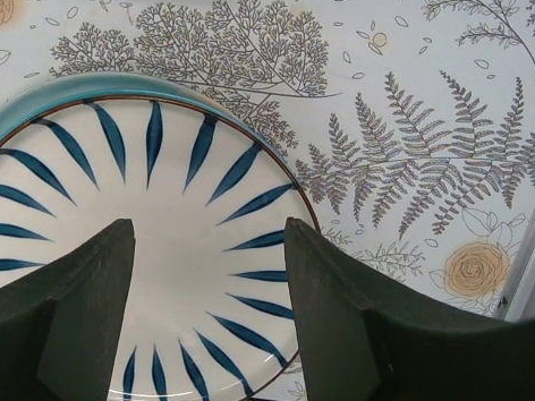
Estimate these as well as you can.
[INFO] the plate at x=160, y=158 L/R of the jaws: left
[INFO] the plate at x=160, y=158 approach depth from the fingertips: 2.9 inches
